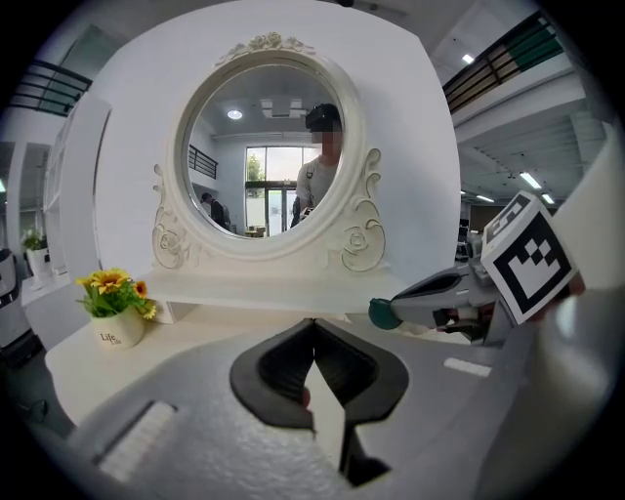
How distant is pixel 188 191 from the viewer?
0.318m

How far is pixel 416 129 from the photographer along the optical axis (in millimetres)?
324

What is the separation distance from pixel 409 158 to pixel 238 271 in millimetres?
573

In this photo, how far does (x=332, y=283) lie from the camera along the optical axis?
0.336 meters

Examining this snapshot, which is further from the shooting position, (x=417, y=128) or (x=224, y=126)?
(x=224, y=126)

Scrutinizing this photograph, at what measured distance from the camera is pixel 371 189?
1.067ft

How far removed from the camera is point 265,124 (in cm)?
339.2

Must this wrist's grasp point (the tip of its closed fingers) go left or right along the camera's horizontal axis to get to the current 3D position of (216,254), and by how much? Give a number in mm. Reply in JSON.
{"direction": "left", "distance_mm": 251}

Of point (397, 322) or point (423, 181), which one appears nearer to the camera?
point (397, 322)

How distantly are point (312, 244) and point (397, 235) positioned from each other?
250 mm

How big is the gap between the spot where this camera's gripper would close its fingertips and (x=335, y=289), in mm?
206

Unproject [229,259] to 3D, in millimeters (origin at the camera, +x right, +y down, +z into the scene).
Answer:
(-207, 26, 343)

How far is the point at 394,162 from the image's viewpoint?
13.69 inches

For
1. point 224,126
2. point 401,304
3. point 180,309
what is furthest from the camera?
point 224,126

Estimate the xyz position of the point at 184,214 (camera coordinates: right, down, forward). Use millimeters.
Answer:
(-324, -87, 299)

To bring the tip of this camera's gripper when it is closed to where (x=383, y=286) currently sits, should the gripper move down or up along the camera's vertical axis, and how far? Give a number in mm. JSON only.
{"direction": "down", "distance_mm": 34}

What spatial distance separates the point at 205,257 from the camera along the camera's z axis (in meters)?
0.339

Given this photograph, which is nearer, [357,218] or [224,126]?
[357,218]

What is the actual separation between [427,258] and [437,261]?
5.7cm

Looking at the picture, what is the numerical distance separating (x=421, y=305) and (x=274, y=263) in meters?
0.304

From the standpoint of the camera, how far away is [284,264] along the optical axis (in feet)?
1.157

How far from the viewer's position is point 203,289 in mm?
275

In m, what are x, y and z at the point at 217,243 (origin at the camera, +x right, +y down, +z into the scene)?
(-0.230, -0.013, 0.322)

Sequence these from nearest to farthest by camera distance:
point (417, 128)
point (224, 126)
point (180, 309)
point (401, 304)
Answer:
1. point (401, 304)
2. point (180, 309)
3. point (417, 128)
4. point (224, 126)

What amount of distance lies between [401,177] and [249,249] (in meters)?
0.450

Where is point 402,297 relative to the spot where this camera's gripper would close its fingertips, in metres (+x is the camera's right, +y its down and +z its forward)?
(0.109, 0.009, 0.057)

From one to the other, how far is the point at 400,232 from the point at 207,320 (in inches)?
22.26
